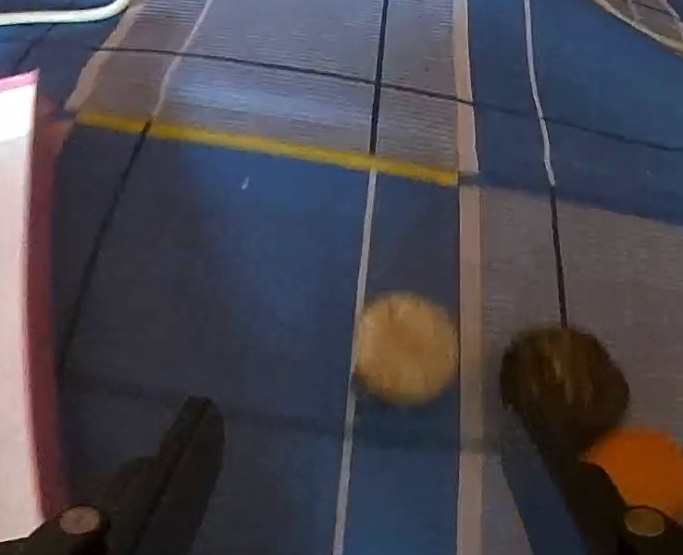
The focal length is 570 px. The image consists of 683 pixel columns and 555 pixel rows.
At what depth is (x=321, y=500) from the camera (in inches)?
6.36

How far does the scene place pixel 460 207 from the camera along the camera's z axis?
0.726 ft

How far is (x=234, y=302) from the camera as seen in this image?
0.623ft

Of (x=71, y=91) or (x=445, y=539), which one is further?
(x=71, y=91)

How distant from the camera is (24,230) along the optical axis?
0.506ft

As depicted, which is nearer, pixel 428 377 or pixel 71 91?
pixel 428 377

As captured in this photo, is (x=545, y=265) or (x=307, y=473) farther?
(x=545, y=265)

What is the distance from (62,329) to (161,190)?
6.5cm

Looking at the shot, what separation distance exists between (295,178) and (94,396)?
11.0cm

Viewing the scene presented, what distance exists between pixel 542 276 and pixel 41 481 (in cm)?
18.4

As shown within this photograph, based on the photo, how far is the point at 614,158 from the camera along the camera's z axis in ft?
0.803

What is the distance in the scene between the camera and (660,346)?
20.0cm

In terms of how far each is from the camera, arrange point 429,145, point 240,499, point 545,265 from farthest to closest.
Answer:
point 429,145 > point 545,265 > point 240,499

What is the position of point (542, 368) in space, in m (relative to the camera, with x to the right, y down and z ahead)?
(0.063, 0.029, 0.170)

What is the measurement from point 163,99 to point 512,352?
0.573 feet

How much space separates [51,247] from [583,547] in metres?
0.190

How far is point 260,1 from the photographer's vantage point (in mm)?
271

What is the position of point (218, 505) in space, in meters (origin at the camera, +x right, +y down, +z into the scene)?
(-0.036, 0.067, 0.156)

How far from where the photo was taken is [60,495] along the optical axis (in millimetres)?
136

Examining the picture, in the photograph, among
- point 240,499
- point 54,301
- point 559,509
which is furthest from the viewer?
point 54,301

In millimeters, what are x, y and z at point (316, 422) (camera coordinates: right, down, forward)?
(-8, 45, 174)

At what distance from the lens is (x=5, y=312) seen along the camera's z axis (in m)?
0.170

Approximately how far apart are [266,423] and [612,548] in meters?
0.125
